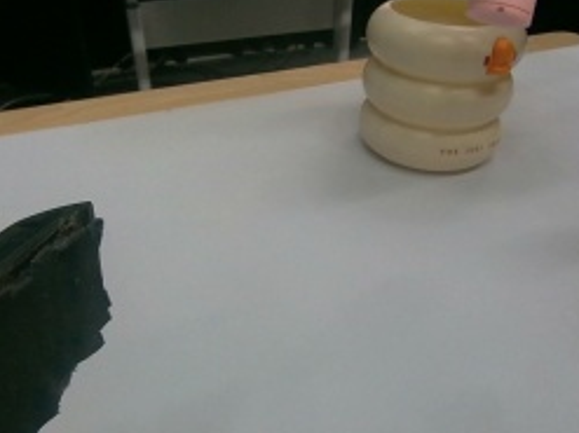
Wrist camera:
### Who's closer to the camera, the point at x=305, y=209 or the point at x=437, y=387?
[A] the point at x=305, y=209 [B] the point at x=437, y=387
B

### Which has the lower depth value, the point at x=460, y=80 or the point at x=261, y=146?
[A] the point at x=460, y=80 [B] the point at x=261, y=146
A

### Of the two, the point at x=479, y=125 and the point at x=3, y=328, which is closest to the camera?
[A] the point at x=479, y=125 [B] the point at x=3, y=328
B

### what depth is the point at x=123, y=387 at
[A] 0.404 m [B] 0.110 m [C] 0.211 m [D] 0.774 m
C

